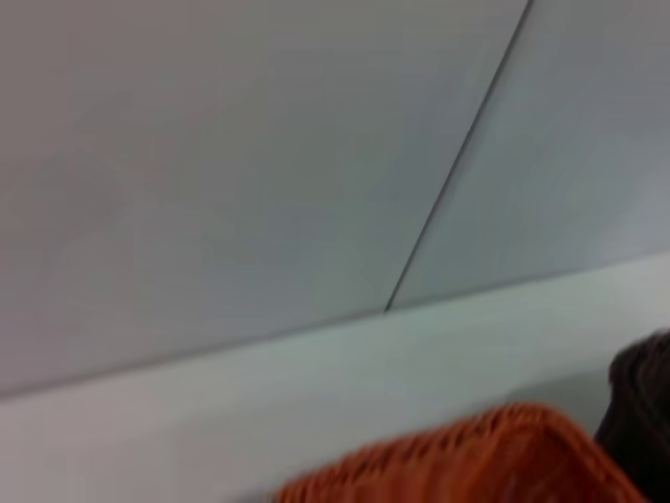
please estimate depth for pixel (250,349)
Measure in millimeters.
480 millimeters.

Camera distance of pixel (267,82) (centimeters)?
32.0 centimeters.

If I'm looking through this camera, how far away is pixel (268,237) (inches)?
16.0 inches.

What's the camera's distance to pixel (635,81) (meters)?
0.444 meters.

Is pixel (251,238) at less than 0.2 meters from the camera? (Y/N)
N.

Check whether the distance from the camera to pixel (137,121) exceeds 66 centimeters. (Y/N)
N.

